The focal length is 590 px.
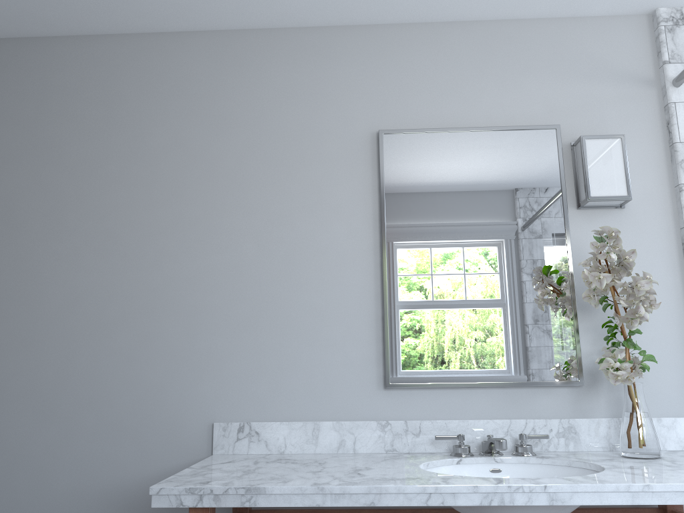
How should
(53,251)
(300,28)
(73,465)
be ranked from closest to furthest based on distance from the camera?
(73,465) → (53,251) → (300,28)

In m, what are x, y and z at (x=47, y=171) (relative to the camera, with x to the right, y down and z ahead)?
(-1.17, -0.34, 2.35)

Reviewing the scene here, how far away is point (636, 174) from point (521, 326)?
75cm

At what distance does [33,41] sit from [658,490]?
2724mm

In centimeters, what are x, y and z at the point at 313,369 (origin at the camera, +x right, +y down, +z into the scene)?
(-10, 41, 215)

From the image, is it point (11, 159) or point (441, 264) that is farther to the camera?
point (11, 159)

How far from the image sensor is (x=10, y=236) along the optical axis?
7.55ft

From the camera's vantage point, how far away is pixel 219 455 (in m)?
2.06

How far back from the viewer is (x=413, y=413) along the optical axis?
6.91 ft

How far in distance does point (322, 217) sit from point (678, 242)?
133 centimetres

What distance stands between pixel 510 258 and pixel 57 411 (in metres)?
1.75

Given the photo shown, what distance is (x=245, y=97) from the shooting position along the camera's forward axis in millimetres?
2377

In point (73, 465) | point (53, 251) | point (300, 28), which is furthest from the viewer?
point (300, 28)

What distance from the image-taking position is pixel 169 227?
2.28m

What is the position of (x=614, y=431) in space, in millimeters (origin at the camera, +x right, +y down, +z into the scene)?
(941, 604, 2047)

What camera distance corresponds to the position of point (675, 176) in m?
2.22

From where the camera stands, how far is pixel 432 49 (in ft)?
7.82

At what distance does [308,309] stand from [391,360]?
0.35 meters

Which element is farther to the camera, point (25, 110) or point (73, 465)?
point (25, 110)

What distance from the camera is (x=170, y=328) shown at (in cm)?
220

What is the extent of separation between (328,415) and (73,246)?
117 cm

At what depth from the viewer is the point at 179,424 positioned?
2133 millimetres

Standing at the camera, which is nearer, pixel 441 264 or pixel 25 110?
pixel 441 264
